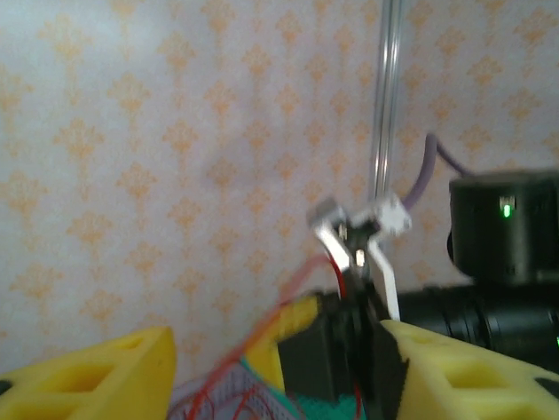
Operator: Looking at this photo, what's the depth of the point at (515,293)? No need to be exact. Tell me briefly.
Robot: It's about 22 cm away.
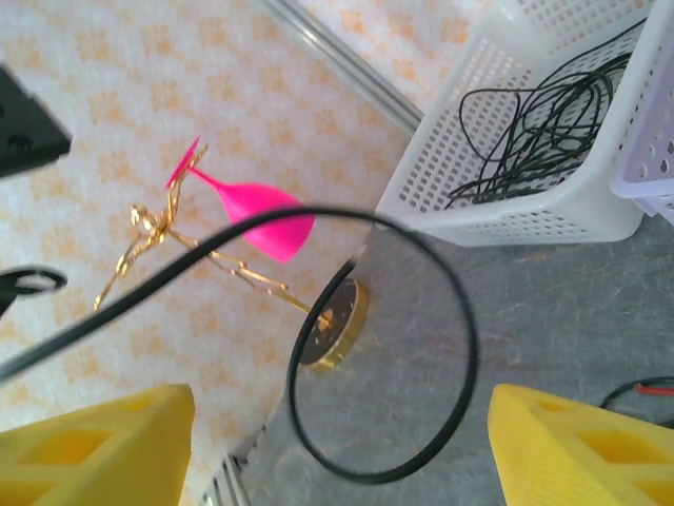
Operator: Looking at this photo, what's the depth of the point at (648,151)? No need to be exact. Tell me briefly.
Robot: It's about 25 cm away.
